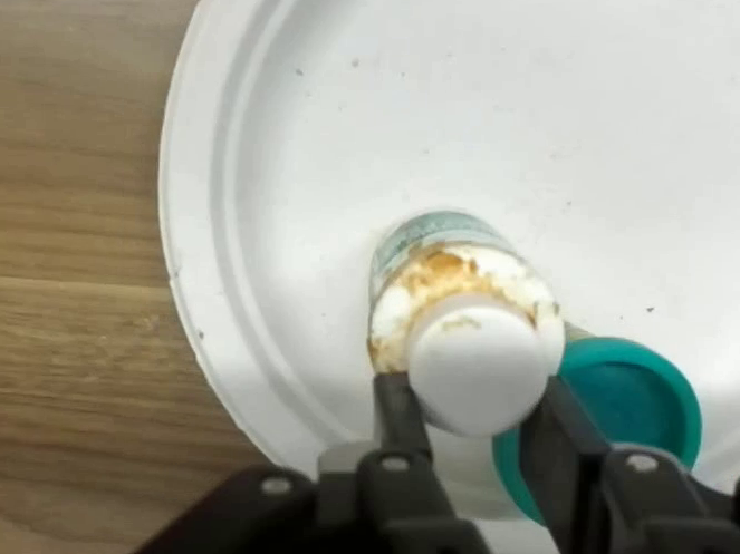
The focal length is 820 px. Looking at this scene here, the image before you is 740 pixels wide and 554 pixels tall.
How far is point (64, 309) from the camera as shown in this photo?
0.825 feet

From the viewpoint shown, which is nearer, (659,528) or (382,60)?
(659,528)

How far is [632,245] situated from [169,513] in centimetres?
16.9

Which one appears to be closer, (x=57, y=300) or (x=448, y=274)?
(x=448, y=274)

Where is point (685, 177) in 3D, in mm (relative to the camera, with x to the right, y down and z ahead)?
(92, -29, 247)

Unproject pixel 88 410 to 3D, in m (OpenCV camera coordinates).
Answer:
(-0.091, 0.043, 0.257)

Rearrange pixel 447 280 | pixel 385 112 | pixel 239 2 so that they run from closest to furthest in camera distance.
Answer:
pixel 447 280 → pixel 239 2 → pixel 385 112

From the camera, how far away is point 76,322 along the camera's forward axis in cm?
25.2

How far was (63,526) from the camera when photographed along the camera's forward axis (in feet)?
0.86

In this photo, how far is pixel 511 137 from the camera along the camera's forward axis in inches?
9.64

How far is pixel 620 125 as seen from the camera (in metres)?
0.24

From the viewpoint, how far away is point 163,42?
239 mm

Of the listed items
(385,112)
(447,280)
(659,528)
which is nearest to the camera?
(659,528)

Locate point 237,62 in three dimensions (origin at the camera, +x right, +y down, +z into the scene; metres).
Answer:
(-0.036, -0.058, 0.223)

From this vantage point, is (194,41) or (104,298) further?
(104,298)

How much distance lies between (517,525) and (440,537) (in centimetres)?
15.8

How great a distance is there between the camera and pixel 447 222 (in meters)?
0.22

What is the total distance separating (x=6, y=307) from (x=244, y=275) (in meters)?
0.08

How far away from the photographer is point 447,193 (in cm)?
24.7

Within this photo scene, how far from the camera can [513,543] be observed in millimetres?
246

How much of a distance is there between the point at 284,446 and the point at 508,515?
7.2 cm

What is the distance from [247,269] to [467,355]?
0.10 metres

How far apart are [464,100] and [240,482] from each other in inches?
6.15
